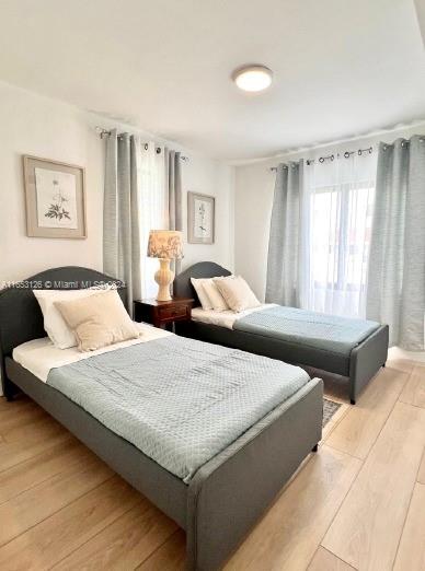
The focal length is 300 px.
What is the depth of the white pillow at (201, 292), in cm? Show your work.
Edge pixels: (201, 278), (204, 310)
True span ≈ 37.1 cm
Span in pixels = √((204 - 201)² + (310 - 278)²) = 32 px
Distance = focal length · true span / span in pixels = 300 · 37.1 / 32 = 347.8 cm
